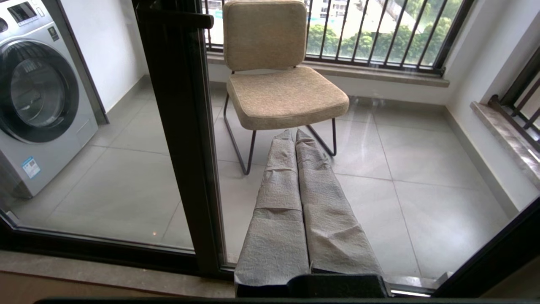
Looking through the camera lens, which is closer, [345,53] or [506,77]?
[506,77]

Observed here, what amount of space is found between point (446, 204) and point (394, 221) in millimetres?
354

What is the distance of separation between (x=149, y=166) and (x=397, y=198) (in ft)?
4.808

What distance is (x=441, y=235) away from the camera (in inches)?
55.25

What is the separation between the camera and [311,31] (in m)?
2.032

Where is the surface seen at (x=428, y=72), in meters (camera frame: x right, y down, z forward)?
(1.192, -0.696, 2.129)

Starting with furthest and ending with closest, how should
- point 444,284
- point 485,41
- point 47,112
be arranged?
1. point 485,41
2. point 47,112
3. point 444,284

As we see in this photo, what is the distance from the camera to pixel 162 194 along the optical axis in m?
1.515

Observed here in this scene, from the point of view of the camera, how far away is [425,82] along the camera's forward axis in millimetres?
2079

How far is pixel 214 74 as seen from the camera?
2.193m

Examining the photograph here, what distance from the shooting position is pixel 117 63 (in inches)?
76.06

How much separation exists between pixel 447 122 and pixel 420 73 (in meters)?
0.426

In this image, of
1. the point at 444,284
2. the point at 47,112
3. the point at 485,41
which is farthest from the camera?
the point at 485,41

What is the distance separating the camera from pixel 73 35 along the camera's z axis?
4.919ft

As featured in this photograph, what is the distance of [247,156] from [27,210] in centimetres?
118.5

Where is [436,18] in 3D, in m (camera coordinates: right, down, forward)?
(1.128, -1.002, 1.903)

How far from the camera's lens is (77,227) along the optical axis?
4.397 ft

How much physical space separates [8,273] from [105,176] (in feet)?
1.949

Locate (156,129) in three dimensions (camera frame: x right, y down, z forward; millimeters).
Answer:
(-817, -223, 1893)

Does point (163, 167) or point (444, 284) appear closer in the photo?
point (444, 284)

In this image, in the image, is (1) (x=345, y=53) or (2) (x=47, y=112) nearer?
(2) (x=47, y=112)

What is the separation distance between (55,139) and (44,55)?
0.429 m

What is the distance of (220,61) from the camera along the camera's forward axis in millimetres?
2153
